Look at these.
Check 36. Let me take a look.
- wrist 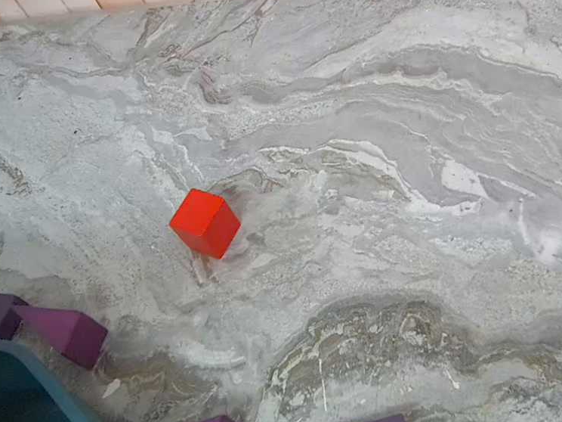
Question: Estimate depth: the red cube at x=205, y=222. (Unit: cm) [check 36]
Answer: Around 34.1 centimeters.

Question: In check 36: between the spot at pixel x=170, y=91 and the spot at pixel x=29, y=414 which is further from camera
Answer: The spot at pixel x=170, y=91.

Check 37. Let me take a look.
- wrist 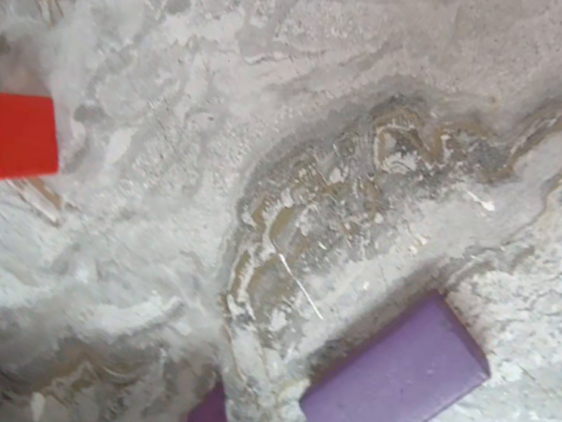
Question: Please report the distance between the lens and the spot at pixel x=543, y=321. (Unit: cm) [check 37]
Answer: Around 16.2 centimeters.

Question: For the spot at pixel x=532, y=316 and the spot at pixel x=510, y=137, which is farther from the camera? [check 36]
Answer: The spot at pixel x=510, y=137.

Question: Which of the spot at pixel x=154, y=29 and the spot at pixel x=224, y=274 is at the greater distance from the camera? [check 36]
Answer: The spot at pixel x=154, y=29.

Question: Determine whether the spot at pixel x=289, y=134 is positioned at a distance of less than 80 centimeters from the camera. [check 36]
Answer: Yes.

